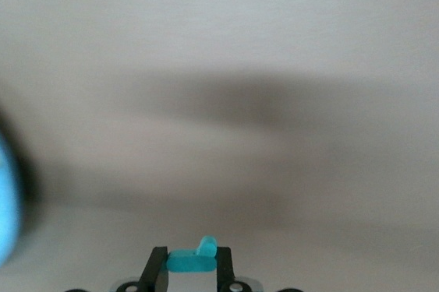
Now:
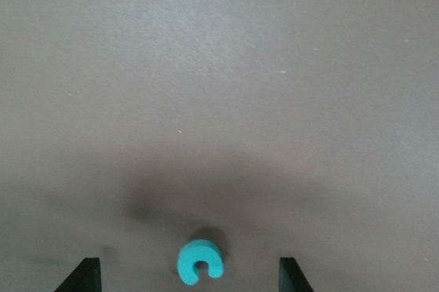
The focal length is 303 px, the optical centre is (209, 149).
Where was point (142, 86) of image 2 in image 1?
[313, 272]
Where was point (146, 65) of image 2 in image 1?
[314, 261]
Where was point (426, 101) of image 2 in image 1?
out of view
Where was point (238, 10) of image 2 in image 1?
[373, 220]
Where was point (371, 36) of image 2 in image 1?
out of view
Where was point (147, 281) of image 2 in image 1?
out of view
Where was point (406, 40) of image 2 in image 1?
out of view
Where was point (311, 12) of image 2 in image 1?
[429, 210]
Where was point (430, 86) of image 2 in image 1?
out of view
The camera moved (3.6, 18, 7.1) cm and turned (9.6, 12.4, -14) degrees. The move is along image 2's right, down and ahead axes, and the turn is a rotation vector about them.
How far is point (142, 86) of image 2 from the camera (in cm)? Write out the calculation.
Same point in image 1: (313, 272)
Lens distortion: small
With the camera's turn undone = (313, 272) rotated by (-9.6, -12.4, 14) degrees = (210, 345)
Disparity in y = 345 - 86 = 259 px
Pixels from centre = 345 - 149 = 196 px
Depth = (focal length * move down - pixels from centre * move ahead) / disparity = (303 * 18 - 196 * 7.1) / 259 = (5454 - 1391.6) / 259 = 4062.4 / 259 = 15.7 cm
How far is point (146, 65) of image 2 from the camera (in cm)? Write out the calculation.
Same point in image 1: (314, 261)
Lens distortion: small
With the camera's turn undone = (314, 261) rotated by (-9.6, -12.4, 14) degrees = (214, 332)
Disparity in y = 332 - 65 = 267 px
Pixels from centre = 332 - 149 = 183 px
Depth = (focal length * move down - pixels from centre * move ahead) / disparity = (303 * 18 - 183 * 7.1) / 267 = (5454 - 1299.3) / 267 = 4154.7 / 267 = 15.6 cm
